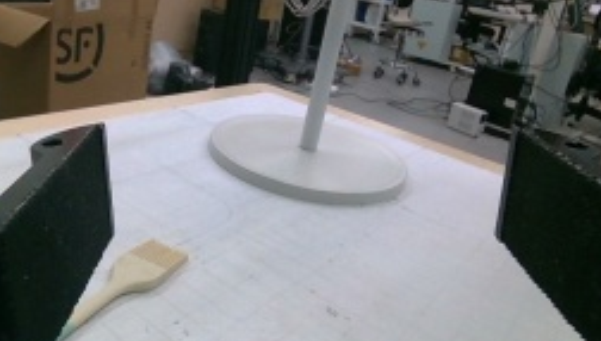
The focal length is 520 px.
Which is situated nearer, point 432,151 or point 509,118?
point 432,151

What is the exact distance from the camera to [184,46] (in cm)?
344.8

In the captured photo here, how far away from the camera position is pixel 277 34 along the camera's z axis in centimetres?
359.7

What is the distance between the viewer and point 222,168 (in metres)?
0.49

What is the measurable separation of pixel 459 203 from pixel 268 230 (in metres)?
0.21

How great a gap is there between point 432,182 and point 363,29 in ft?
15.24

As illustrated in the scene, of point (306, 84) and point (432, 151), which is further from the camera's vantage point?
point (306, 84)

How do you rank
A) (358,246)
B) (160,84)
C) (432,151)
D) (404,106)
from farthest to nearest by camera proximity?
1. (404,106)
2. (160,84)
3. (432,151)
4. (358,246)

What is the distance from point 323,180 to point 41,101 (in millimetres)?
1532

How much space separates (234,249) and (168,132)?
0.23 m

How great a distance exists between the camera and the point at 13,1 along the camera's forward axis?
7.899ft

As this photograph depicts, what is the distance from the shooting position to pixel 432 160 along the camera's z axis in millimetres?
626

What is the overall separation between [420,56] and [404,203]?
4.69 metres

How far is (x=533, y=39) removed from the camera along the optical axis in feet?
11.11

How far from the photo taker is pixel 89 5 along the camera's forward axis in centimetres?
169.9

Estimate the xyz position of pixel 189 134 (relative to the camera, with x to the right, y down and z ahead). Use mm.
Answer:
(-121, -39, 556)

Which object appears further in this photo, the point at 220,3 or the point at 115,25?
the point at 220,3

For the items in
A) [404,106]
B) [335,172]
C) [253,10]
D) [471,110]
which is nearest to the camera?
[335,172]

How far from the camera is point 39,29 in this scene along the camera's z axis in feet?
5.23

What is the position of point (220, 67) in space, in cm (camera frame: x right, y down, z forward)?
(-25.2, -32.2, 158.9)

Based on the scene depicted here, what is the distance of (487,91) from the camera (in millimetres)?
3119

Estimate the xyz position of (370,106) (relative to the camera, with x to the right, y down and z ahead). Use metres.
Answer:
(0.429, -0.404, 3.243)

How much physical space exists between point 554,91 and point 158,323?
131.26 inches
